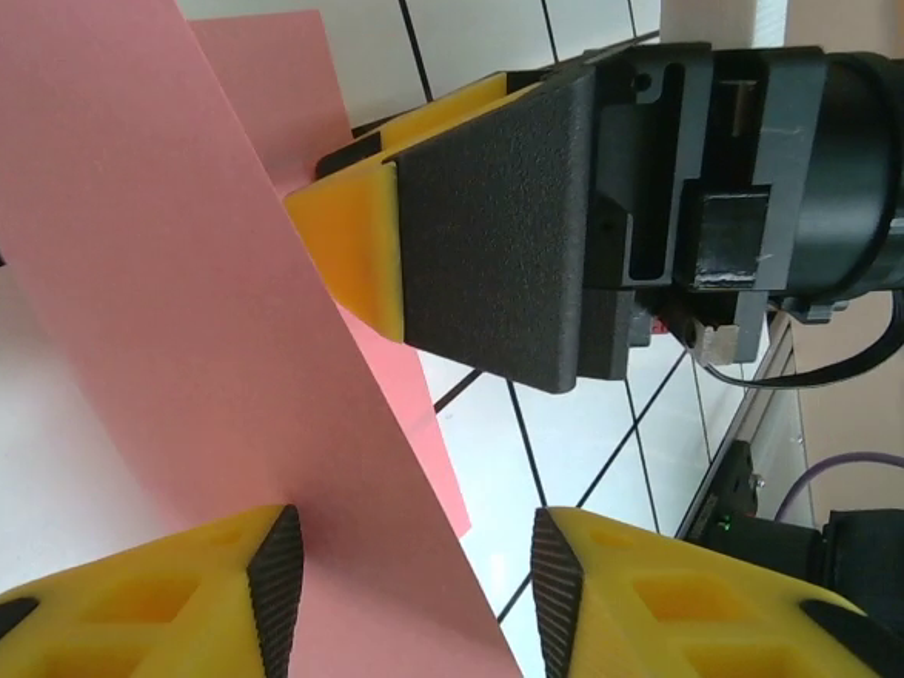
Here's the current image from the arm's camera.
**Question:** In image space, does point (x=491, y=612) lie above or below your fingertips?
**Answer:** Below.

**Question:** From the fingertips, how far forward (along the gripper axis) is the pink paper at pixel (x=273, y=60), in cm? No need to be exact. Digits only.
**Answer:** 12

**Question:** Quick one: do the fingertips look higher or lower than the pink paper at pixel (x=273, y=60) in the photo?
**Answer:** Lower.

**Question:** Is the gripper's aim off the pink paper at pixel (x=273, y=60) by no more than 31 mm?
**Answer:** No.

